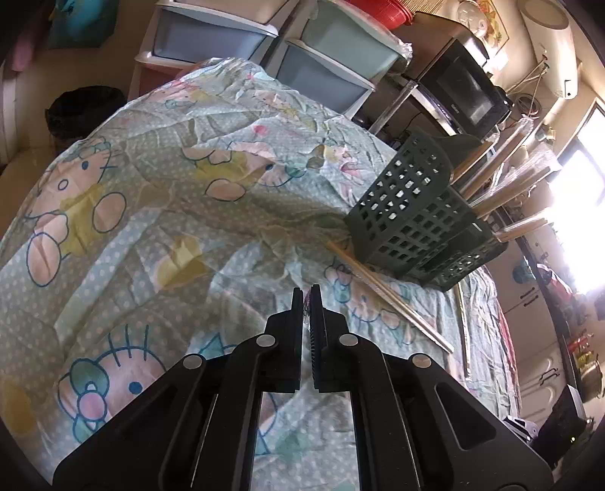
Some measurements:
**Question:** Quick one: depth of the spot at 199,60?
A: 413 mm
B: 277 mm
**Answer:** A

**Question:** Determine whether the spot at 279,224 or the microwave at 464,86 is closer to the camera.
A: the microwave at 464,86
B: the spot at 279,224
**Answer:** B

**Question:** The spot at 197,193 is how far from the camera?
A: 324 mm
B: 74 mm
C: 155 mm
**Answer:** C

**Question:** Depth-wise, which is further back, the spot at 274,286 or the spot at 325,269?
A: the spot at 325,269
B: the spot at 274,286
**Answer:** A

